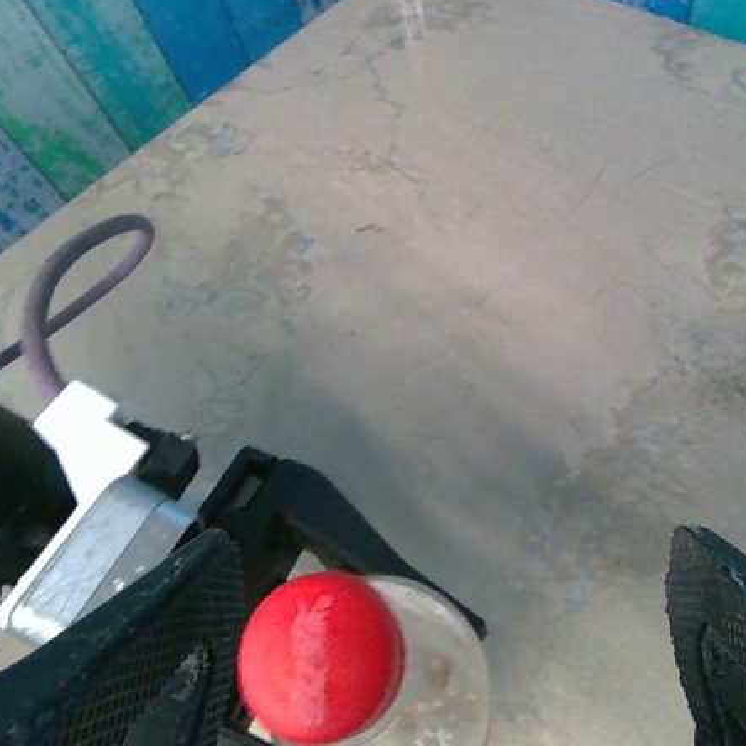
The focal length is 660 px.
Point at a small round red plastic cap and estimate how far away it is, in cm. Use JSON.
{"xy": [320, 661], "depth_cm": 11.4}
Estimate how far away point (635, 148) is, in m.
0.51
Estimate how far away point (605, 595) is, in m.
0.35
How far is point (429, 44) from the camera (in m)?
0.63
